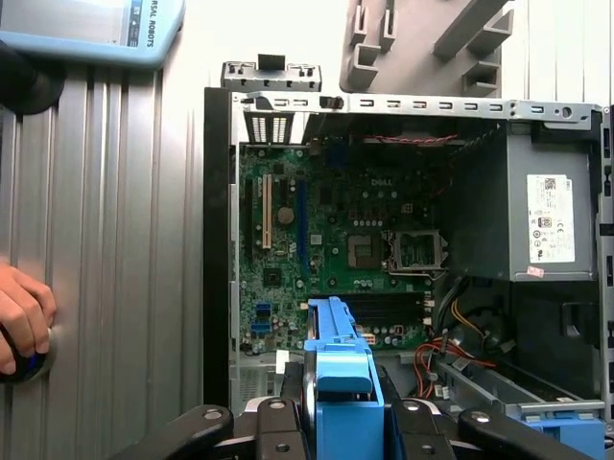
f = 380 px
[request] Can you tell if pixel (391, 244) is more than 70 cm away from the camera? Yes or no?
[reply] no
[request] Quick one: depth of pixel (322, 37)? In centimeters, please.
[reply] The depth is 48.0 cm.
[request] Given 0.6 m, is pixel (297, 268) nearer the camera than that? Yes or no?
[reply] yes
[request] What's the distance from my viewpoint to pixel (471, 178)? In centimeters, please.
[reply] It's about 39.3 cm away.
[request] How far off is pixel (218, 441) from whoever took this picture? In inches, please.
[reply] Somewhere near 4.0 in.
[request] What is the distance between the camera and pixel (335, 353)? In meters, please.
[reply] Looks like 0.131 m.
